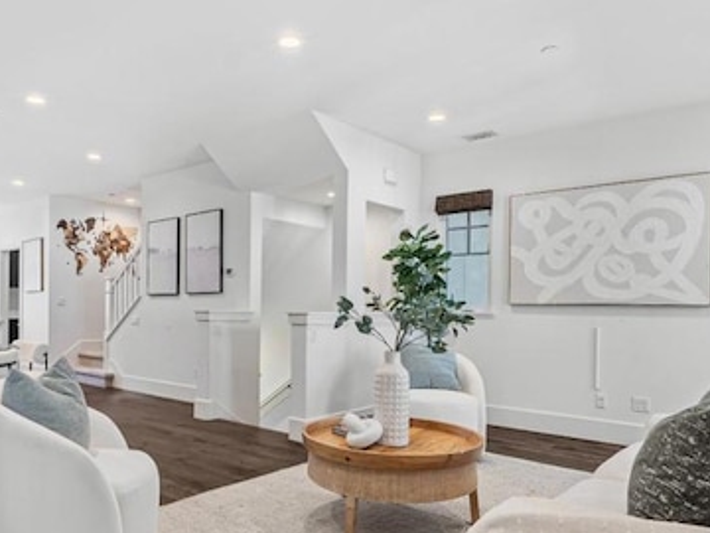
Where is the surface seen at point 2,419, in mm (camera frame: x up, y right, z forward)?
(-540, -1245, 1842)

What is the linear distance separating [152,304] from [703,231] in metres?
5.76

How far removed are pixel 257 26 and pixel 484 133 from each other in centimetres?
286

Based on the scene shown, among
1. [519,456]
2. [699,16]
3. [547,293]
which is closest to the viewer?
[699,16]

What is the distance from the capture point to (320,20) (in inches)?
131

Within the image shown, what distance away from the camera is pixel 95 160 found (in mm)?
6425

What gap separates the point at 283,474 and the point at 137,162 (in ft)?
14.3

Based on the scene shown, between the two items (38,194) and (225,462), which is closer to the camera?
(225,462)

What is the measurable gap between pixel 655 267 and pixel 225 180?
13.7ft

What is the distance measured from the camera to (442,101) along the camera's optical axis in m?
4.74

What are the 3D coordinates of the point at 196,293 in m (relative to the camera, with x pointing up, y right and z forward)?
(-0.32, -1.90, 6.56)

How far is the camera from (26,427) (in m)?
1.84

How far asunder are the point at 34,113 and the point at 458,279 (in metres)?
4.34

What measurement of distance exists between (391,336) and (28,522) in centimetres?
399

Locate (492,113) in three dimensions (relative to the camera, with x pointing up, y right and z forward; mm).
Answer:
(1270, 1104, 5079)

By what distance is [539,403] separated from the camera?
5.51 m

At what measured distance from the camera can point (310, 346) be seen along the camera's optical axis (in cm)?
486

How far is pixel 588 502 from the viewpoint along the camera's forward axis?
2.15 metres

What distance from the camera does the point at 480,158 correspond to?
598 cm

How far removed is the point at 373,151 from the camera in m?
5.56

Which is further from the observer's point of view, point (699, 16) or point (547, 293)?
point (547, 293)

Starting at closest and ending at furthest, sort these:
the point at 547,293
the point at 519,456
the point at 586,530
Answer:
1. the point at 586,530
2. the point at 519,456
3. the point at 547,293

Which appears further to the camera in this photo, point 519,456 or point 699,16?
point 519,456
